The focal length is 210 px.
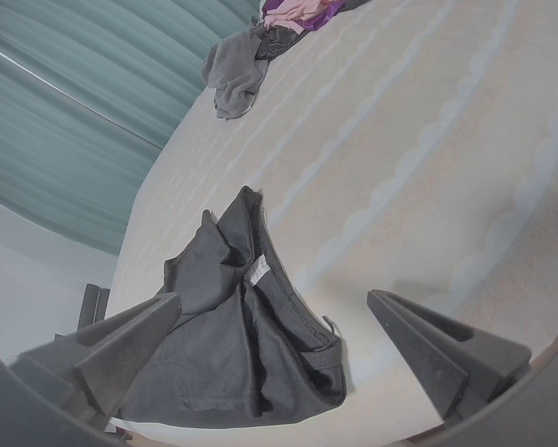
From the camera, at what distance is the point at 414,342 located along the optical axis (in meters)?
0.061

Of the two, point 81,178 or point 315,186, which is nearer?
point 315,186

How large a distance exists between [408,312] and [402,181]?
9.4 cm

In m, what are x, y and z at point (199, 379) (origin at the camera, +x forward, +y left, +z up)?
(0.181, 0.080, -0.165)

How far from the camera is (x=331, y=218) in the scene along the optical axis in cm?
16.3

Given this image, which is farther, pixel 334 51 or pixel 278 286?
pixel 334 51

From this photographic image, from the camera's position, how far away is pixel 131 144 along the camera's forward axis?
1.418 m

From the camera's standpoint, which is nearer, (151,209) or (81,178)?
(151,209)

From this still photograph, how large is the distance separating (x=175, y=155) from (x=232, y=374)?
818mm

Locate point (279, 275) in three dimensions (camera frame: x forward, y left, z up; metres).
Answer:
(0.176, 0.000, -0.045)

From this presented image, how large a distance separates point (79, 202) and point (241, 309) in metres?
2.486

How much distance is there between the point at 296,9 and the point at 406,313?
0.517 meters

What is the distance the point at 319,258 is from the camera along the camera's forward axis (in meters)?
0.159

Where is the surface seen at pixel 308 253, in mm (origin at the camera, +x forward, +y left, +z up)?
(168, -24, -25)

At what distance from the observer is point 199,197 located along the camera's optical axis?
0.367 meters

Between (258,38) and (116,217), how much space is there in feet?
7.776

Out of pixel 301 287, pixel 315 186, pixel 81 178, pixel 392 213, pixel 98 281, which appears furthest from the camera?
pixel 98 281

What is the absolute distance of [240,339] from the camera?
6.41 inches

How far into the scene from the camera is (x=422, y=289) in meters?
0.103

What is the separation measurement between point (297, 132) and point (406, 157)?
0.452ft

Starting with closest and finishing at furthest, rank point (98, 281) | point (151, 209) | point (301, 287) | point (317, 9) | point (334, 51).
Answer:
point (301, 287) < point (334, 51) < point (317, 9) < point (151, 209) < point (98, 281)

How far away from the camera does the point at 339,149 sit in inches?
7.05

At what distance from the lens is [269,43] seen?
372 mm
